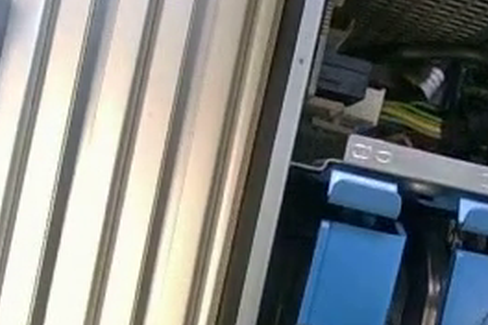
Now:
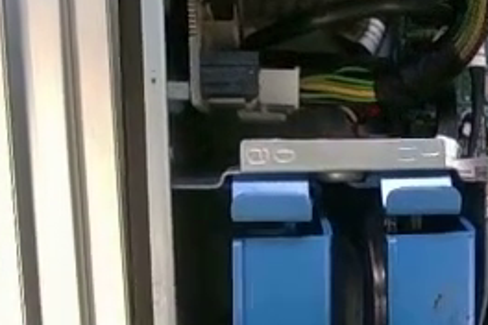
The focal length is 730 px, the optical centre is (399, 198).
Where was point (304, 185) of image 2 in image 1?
[393, 187]
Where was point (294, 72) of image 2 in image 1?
[380, 93]
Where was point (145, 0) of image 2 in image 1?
out of view
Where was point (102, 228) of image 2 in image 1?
[136, 202]
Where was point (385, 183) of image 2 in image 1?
[463, 202]
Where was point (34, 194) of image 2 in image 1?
[81, 155]
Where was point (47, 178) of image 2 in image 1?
[97, 143]
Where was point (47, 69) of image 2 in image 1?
[125, 42]
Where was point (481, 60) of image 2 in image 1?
out of view
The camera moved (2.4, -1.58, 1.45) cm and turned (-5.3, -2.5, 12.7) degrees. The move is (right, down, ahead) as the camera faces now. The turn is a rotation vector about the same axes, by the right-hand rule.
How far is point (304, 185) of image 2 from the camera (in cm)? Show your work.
Same point in image 1: (393, 187)
Lens distortion: small
Without the rotation = (393, 187) rotated by (5.3, 2.5, -12.7) degrees = (415, 118)
Shift in x = 415 - 304 = 111 px
Pixels from centre = 415 - 399 = 16 px
Depth = (focal length × move right - pixels from centre × move ahead) / shift = (730 × 2.4 - 16 × 1.45) / 111 = (1752 - 23.2) / 111 = 1728.8 / 111 = 15.6 cm
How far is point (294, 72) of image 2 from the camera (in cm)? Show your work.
Same point in image 1: (380, 93)
Lens distortion: small
Without the rotation = (380, 93) rotated by (5.3, 2.5, -12.7) degrees = (381, 27)
Shift in x = 381 - 294 = 87 px
Pixels from centre = 381 - 399 = -18 px
Depth = (focal length × move right - pixels from centre × move ahead) / shift = (730 × 2.4 - (-18) × 1.45) / 87 = (1752 - (-26.1)) / 87 = 1778.1 / 87 = 20.4 cm
